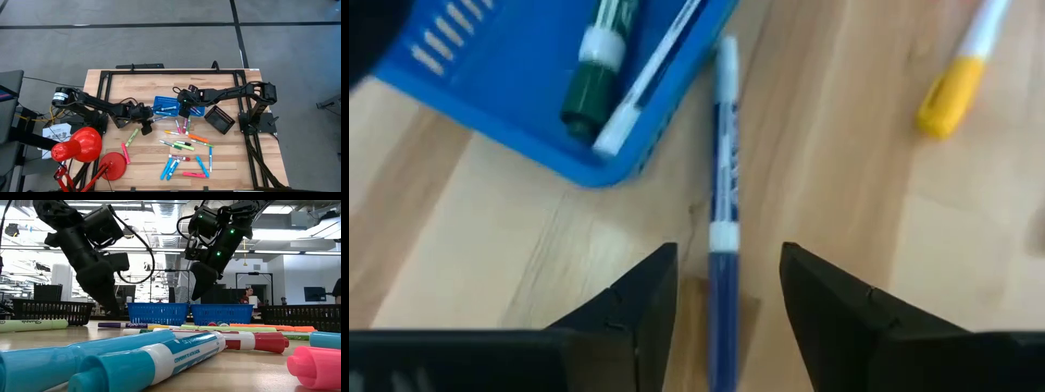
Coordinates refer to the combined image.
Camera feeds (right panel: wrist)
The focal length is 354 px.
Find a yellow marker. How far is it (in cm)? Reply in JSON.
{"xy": [953, 93], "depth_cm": 14.2}
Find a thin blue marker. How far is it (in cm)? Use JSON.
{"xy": [723, 186], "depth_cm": 13.4}
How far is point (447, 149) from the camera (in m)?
0.142
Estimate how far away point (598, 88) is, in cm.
13.1
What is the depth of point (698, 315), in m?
0.130
